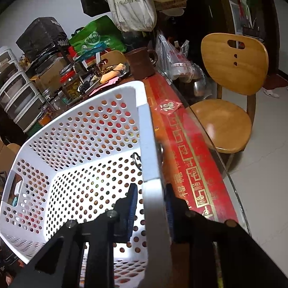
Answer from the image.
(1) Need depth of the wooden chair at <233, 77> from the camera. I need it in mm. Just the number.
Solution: 589
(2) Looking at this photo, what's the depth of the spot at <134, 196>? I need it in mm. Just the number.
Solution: 104
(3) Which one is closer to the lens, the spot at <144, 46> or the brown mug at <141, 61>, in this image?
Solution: brown mug at <141, 61>
